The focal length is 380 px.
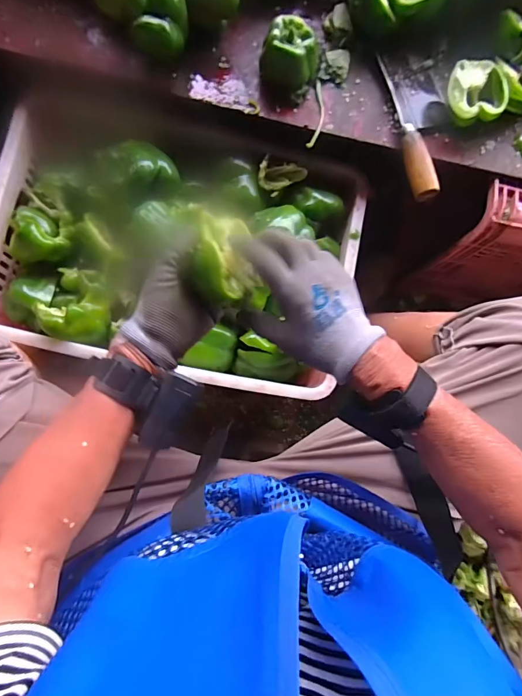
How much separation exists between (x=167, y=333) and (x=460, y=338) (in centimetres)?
36.7

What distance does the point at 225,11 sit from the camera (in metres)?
0.50

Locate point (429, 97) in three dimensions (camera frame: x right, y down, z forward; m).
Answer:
(0.242, -0.360, 0.557)

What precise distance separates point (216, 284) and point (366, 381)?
0.15 meters

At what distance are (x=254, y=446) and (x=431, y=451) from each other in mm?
489

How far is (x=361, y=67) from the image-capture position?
552 millimetres

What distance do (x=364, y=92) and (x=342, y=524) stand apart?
561 mm

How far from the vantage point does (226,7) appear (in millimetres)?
498

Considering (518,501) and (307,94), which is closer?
(518,501)

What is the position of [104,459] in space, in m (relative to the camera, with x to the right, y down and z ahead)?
(-0.136, 0.097, 0.333)

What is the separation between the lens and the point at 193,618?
18.9cm

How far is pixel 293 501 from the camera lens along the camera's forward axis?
1.116 feet

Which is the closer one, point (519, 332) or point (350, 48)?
point (519, 332)

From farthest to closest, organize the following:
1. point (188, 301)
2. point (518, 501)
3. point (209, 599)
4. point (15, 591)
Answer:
1. point (188, 301)
2. point (518, 501)
3. point (15, 591)
4. point (209, 599)

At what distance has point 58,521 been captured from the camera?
0.30m

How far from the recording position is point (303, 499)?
0.34m

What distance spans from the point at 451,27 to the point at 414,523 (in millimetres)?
652

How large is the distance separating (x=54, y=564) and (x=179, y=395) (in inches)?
6.43

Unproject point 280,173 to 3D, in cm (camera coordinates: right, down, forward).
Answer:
(2.9, -25.7, 56.9)

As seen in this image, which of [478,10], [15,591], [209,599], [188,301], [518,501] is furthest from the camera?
[478,10]

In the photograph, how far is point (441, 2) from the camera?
1.707 ft

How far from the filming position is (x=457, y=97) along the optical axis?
51.4 cm
